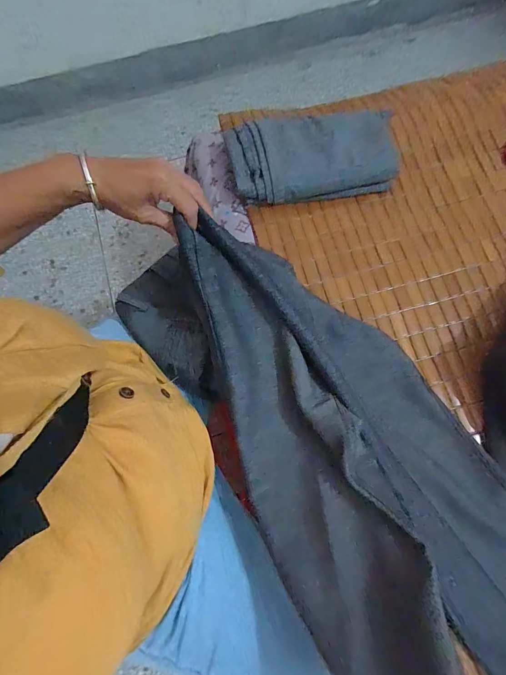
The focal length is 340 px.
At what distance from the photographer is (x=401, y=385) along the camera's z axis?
496 millimetres

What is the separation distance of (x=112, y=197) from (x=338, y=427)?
0.34 meters

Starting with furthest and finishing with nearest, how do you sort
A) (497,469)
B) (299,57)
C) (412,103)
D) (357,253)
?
(299,57) > (412,103) > (357,253) > (497,469)

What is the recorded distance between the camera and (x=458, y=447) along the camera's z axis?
472 millimetres

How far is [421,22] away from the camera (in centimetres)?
141.1

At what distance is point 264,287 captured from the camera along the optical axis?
391mm

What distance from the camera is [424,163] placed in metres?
0.61

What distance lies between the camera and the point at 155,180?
12.47 inches

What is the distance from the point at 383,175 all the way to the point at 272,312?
35.7cm

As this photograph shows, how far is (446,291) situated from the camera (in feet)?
1.80

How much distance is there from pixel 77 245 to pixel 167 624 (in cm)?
108.7

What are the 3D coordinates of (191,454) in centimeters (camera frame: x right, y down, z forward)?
(-6.4, 12.2, 35.2)

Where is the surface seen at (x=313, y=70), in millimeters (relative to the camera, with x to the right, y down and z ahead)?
(257, -1122, 1418)

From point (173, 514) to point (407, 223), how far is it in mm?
564

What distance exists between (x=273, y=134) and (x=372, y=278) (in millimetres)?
298

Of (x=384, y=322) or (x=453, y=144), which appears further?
(x=453, y=144)

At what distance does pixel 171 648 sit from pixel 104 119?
1.61 m

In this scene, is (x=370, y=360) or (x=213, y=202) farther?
(x=213, y=202)

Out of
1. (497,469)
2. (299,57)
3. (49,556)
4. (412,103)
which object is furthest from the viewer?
(299,57)

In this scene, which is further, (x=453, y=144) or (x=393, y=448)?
(x=453, y=144)

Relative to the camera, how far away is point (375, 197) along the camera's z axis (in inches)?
23.36

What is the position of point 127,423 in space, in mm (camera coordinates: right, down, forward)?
(-102, 70, 276)

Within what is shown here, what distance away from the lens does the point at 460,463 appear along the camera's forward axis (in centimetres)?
46.7
